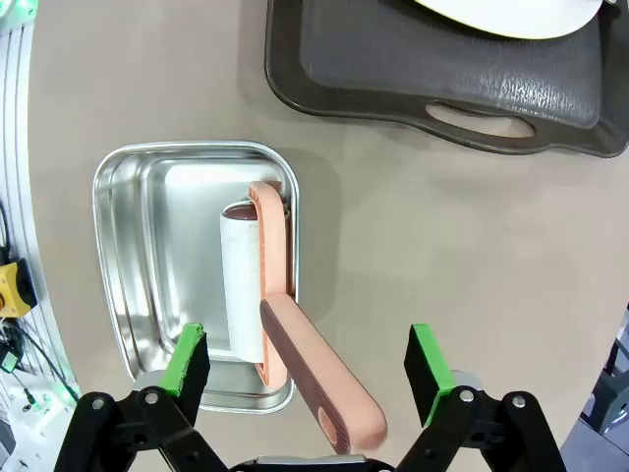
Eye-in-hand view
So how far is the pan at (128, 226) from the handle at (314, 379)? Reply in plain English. That's roughly 17.6 cm.
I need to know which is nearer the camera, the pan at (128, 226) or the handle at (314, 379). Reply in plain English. The handle, I think.
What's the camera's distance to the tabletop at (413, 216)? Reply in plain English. Maybe 24.8 cm.
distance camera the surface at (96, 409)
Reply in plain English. I'd say 7.8 cm.
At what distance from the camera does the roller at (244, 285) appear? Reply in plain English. The roller at (244, 285) sits about 21.3 cm away.
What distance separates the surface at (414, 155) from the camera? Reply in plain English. Roughly 23.5 cm from the viewpoint.
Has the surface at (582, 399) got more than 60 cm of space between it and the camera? no
